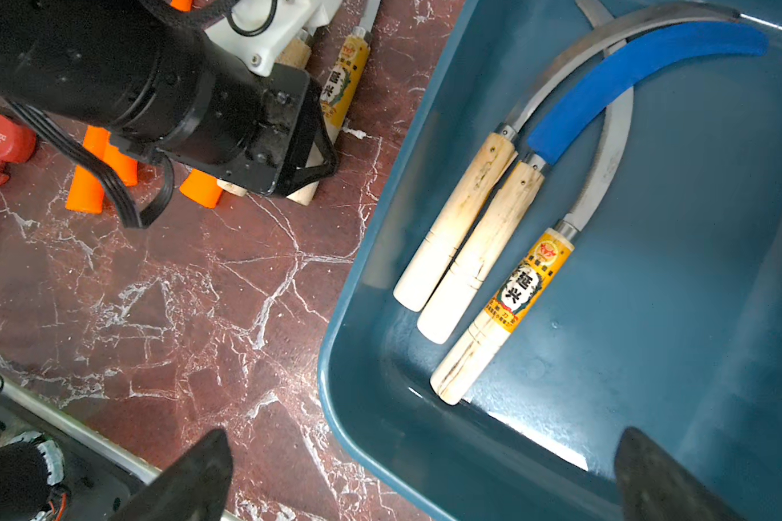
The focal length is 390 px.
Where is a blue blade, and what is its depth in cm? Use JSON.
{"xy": [694, 40], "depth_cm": 25.0}
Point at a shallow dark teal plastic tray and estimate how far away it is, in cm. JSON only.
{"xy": [732, 320], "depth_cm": 24.1}
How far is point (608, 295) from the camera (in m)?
0.257
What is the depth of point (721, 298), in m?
0.243
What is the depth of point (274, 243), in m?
0.319
